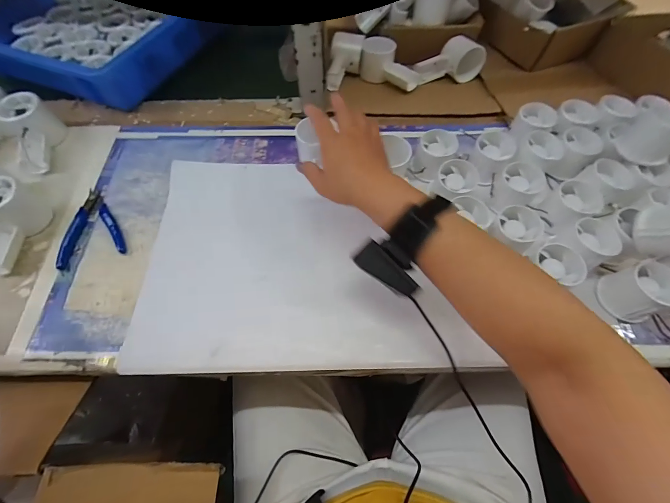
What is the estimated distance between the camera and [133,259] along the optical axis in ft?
1.293

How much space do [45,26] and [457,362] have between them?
867 millimetres

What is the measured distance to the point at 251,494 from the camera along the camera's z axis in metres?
0.409

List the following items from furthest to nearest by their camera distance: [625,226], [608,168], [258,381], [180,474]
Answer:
[258,381] → [608,168] → [625,226] → [180,474]

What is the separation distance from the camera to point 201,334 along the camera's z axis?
351 mm

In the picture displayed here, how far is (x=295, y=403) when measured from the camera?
1.569 ft

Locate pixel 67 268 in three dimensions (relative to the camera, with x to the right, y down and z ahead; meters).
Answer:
(-0.336, 0.021, 0.384)

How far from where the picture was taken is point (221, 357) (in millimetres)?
341

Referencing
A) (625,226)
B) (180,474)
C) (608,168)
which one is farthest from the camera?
(608,168)

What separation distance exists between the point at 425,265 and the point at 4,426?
1.497 feet

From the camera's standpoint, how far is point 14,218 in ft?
1.294

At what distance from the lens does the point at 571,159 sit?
1.384ft

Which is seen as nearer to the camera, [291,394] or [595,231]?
[595,231]

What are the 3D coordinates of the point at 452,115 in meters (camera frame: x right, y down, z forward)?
(0.200, -0.232, 0.522)

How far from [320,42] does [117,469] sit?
56.2cm

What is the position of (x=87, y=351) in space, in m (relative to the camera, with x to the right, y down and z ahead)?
(-0.276, 0.112, 0.341)

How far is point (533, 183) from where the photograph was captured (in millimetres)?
395

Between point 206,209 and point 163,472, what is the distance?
307 mm

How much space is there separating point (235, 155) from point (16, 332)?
0.343 metres

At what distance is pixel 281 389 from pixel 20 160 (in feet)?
1.664

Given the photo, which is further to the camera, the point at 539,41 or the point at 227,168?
the point at 539,41

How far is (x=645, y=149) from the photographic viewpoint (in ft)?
1.211

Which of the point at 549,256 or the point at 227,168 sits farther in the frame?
the point at 227,168
